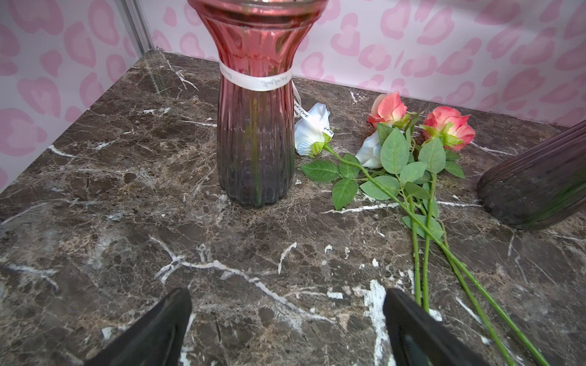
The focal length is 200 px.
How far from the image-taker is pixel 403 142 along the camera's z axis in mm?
319

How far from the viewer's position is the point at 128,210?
259 mm

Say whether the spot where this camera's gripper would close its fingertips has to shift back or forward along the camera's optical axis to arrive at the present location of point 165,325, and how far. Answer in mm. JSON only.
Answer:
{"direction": "back", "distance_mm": 20}

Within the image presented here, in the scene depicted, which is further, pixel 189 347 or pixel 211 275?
pixel 211 275

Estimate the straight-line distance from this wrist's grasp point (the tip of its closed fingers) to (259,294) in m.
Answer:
0.149

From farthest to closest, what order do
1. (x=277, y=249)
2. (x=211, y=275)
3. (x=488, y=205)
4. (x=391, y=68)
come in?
(x=391, y=68) → (x=488, y=205) → (x=277, y=249) → (x=211, y=275)

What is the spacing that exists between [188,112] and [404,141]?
1.211 ft

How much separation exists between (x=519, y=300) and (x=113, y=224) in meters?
0.508

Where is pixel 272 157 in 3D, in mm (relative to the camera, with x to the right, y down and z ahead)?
(-15, -25, 215)

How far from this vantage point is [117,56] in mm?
434

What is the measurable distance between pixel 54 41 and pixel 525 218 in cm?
76.3

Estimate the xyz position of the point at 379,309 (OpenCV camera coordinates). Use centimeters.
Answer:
(10.6, 13.4, 23.2)

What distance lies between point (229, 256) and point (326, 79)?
1.462 ft

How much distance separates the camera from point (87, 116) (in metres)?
0.337

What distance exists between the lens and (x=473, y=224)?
0.313 m

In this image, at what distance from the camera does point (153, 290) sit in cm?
21.6

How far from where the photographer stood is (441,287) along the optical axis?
253 millimetres

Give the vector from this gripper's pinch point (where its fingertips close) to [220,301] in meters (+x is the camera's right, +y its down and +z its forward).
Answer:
(-0.070, 0.068, 0.122)

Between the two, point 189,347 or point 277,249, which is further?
point 277,249

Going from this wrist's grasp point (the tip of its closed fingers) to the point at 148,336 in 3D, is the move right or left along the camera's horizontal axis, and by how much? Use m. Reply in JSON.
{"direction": "left", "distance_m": 0.045}

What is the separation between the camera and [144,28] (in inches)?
17.85

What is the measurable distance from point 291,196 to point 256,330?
157mm

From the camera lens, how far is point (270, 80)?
154mm

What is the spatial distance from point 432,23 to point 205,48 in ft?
1.589

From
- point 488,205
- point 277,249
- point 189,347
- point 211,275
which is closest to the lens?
point 189,347

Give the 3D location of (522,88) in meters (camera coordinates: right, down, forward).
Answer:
(0.559, -0.207, 0.484)

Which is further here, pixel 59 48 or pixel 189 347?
pixel 59 48
